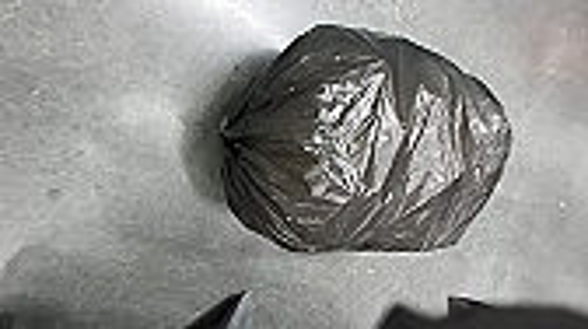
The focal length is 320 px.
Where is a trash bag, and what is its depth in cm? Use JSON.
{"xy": [369, 145], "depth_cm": 30.7}
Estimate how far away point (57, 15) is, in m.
0.340
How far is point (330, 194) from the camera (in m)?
0.299
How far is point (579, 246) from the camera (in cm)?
130.8
